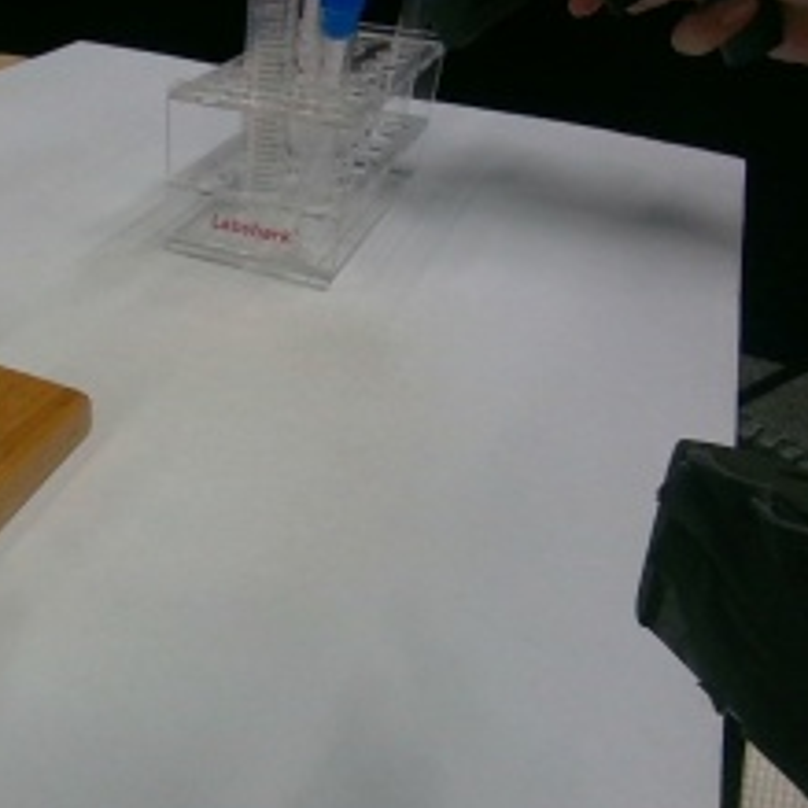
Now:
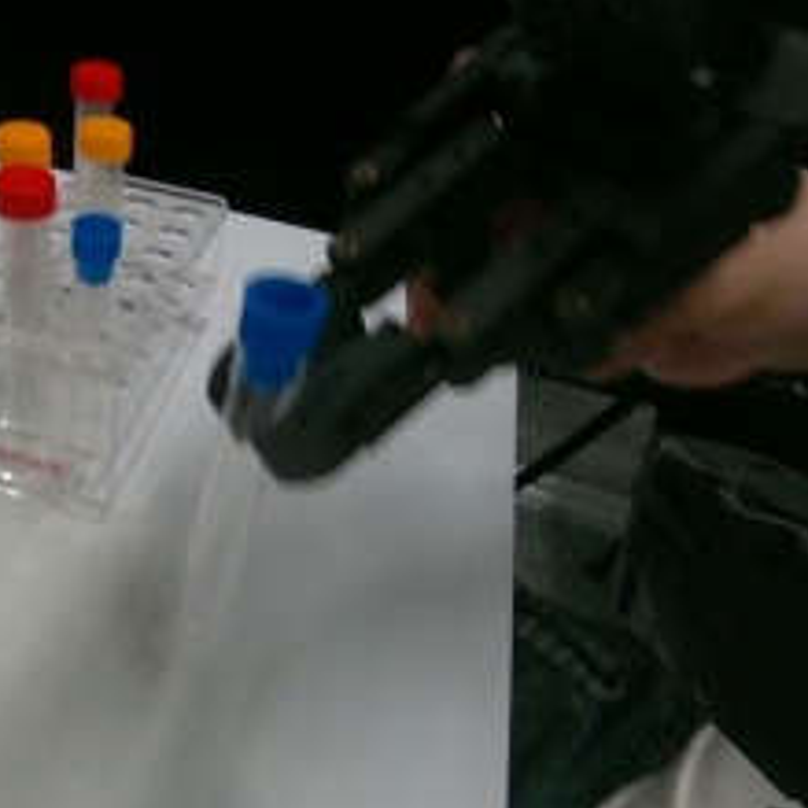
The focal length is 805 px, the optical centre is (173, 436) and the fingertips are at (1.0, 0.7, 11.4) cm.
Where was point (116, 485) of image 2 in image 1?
[342, 256]
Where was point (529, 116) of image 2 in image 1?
out of view
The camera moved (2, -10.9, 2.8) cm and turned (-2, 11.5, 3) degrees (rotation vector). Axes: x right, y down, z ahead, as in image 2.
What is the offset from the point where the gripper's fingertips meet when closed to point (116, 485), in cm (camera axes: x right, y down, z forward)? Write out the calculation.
Same point in image 1: (342, 256)
Lens distortion: small
With the camera's turn undone = (342, 256) rotated by (2, -11.5, -3) degrees = (169, 226)
Shift in y = 226 − 485 = -259 px
Pixels from centre = 226 − 436 = -210 px
Depth = (focal length × move down − pixels from centre × move ahead) / shift = (805 × (-10.9) − (-210) × 2.8) / (-259) = (-8774.5 − (-588)) / (-259) = -8186.5 / (-259) = 31.6 cm
Right of the camera = (x − centre x) × depth / focal length = (116 − 173) × 31.6 / 805 = -2.2 cm
Down from the camera = (y − centre y) × depth / focal length = (485 − 436) × 31.6 / 805 = 1.9 cm
From the fingertips = (right, down, depth) − fingertips = (-2.2, 1.9, 31.6) − (1.0, 0.7, 11.4) = (-3.2, 1.2, 20.2) cm
Would the fingertips close on that exact spot? no
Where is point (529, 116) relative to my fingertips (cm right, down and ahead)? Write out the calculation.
Same point in image 1: out of view, so can't triangulate
Estimated depth ≈ 18.1 cm
Right of the camera = (x − centre x) × depth / focal length = (529 − 173) × 18.1 / 805 = 8.0 cm
Down from the camera = (y − centre y) × depth / focal length = (116 − 436) × 18.1 / 805 = -7.2 cm
From the fingertips = (right, down, depth) − fingertips = (8.0, -7.2, 18.1) − (1.0, 0.7, 11.4) = (7.0, -7.9, 6.7) cm
Would the fingertips close on that exact spot? no
